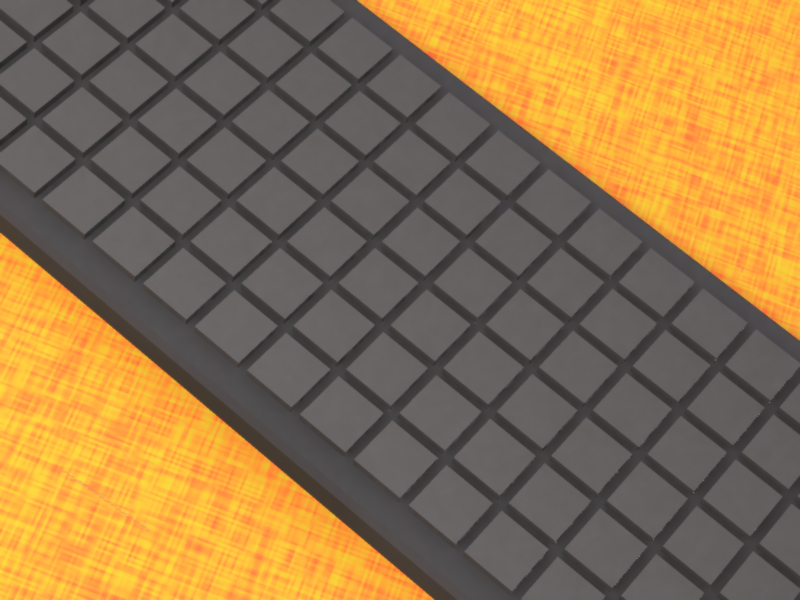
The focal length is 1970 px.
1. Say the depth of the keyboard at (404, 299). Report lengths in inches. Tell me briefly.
Approximately 21.7 inches.
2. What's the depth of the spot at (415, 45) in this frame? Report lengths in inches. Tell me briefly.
23.5 inches.
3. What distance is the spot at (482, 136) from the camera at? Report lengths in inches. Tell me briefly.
23.0 inches.
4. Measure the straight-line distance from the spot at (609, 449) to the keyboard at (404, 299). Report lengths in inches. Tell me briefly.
Estimated: 2.8 inches.
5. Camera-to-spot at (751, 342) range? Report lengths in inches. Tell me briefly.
About 22.0 inches.
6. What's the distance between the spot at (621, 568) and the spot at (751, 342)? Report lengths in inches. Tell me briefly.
That's roughly 3.2 inches.
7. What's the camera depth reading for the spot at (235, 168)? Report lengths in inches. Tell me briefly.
It's 22.1 inches away.
